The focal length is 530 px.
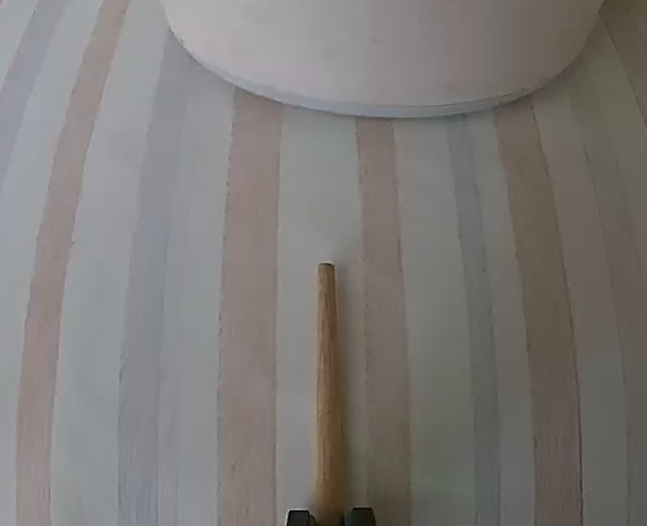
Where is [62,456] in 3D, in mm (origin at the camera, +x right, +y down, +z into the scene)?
(-71, 49, 121)

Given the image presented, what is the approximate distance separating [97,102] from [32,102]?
0.030 m

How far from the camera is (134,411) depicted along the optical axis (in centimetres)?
12.5

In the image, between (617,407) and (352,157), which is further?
(352,157)

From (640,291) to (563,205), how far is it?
1.31 inches

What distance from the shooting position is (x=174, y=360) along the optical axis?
13.0 centimetres

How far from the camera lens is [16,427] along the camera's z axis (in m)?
0.125

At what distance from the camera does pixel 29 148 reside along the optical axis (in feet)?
0.524

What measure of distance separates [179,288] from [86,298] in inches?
1.11

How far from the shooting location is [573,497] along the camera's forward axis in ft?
0.369

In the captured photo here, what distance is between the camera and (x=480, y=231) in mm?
140

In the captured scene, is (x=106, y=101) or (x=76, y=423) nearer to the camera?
(x=76, y=423)

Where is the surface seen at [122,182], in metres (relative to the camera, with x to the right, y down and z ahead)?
(-0.060, -0.027, 0.151)

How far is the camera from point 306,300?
0.441 feet

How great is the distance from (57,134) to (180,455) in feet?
0.380

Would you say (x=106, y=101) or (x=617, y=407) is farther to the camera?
(x=106, y=101)

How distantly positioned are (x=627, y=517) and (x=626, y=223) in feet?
0.278

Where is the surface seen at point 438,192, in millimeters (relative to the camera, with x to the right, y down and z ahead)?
(32, -20, 144)

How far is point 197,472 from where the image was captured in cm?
11.9

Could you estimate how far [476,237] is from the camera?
0.139 m
